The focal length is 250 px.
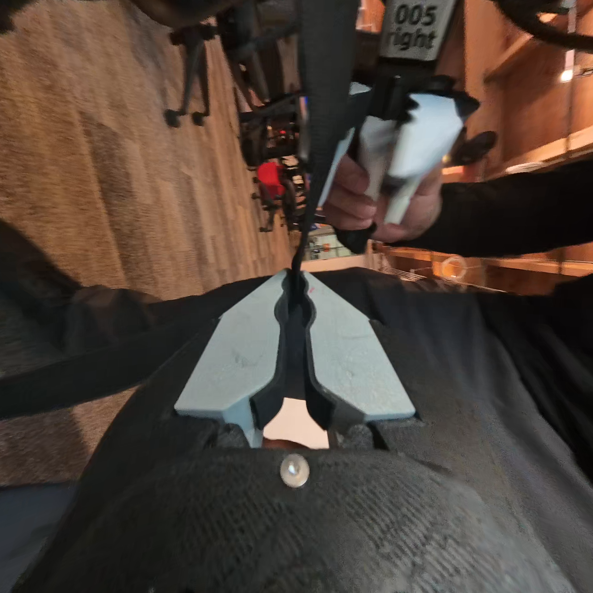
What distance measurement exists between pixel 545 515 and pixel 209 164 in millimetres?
1868

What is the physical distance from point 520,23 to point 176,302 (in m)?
0.619

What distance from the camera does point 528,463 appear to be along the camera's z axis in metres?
0.212

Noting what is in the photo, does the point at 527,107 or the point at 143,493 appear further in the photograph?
the point at 527,107

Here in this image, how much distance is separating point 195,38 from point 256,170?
82.73 inches

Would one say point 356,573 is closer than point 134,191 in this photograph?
Yes

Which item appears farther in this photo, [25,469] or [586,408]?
[25,469]

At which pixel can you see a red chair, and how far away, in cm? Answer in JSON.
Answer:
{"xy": [271, 179], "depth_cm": 329.9}

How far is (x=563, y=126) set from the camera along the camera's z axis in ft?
8.528

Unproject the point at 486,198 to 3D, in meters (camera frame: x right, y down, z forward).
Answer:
(0.219, -0.114, 0.287)

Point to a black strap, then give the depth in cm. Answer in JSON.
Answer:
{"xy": [324, 64], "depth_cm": 6.9}

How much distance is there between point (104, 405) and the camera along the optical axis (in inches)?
24.02

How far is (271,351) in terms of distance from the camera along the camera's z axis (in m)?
0.082

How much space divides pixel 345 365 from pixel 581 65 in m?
4.032

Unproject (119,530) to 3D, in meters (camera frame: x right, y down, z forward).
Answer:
(-0.030, 0.040, 0.042)

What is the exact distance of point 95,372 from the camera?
30.1 centimetres

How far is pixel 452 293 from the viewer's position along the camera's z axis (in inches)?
13.29

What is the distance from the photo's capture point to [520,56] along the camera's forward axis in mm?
2849

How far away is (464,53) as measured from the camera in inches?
123.14
